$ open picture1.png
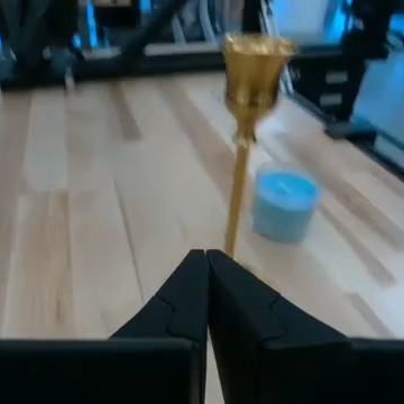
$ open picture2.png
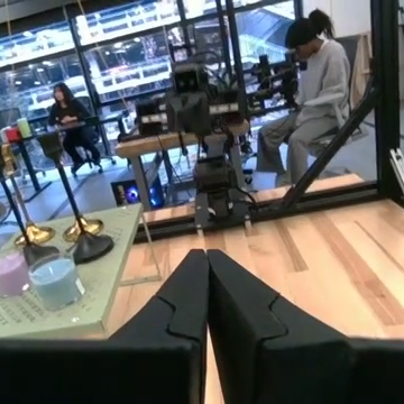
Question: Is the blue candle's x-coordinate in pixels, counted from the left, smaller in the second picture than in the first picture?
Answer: yes

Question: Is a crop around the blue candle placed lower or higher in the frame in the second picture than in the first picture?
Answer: lower

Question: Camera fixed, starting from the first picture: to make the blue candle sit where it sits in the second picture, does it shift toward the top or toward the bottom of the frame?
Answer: toward the bottom

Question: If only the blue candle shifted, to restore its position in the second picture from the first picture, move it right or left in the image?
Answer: left

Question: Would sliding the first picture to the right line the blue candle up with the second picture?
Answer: no

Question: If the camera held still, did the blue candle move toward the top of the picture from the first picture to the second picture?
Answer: no

